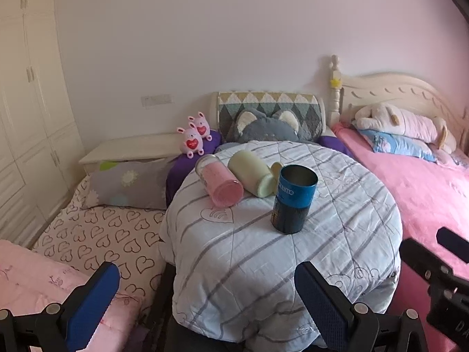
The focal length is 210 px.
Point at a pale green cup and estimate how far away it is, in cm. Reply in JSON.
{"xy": [253, 172], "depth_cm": 43.6}
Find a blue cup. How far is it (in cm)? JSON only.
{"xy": [294, 199], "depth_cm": 31.3}
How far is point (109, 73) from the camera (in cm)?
139.7
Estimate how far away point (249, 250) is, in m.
0.343
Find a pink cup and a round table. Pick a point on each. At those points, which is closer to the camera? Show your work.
Pink cup: pixel (220, 185), depth ≈ 40.7 cm
Round table: pixel (330, 251), depth ≈ 31.2 cm
Compare the depths: 31.2 < 40.7
Closer: round table
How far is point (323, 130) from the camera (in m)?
1.127
